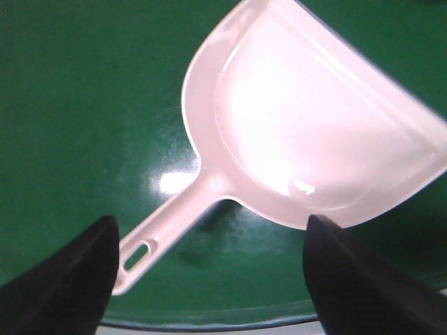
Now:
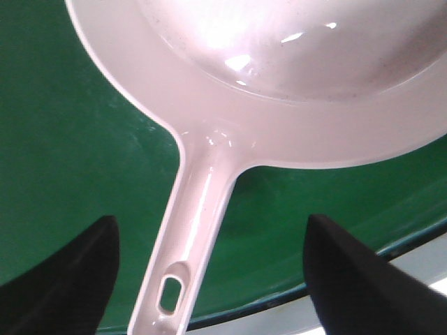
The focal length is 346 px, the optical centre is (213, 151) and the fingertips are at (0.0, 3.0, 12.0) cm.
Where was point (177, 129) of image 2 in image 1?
[202, 163]
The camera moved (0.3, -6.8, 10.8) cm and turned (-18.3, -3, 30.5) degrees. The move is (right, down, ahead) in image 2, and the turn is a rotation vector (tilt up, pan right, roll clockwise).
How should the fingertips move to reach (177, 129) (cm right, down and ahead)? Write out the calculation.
Same point in image 1: (202, 163)
Lens distortion: small
Without the rotation = (202, 163) rotated by (18.3, 3, -30.5) degrees = (198, 54)
Disparity in y = 54 - 129 = -75 px
Pixels from centre = 54 - 151 = -97 px
Depth = (focal length × move down - pixels from centre × move ahead) / disparity = (346 × (-6.8) - (-97) × 10.8) / (-75) = (-2352.8 - (-1047.6)) / (-75) = -1305.2 / (-75) = 17.4 cm
Right of the camera = (x - centre x) × depth / focal length = (177 - 213) × 17.4 / 346 = -1.8 cm
Down from the camera = (y - centre y) × depth / focal length = (129 - 151) × 17.4 / 346 = -1.1 cm
Offset = (right, down, depth) - fingertips = (-1.8, -1.1, 17.4) - (0.0, 3.0, 12.0) = (-1.8, -4.1, 5.4) cm
Is that point where the fingertips would close? no
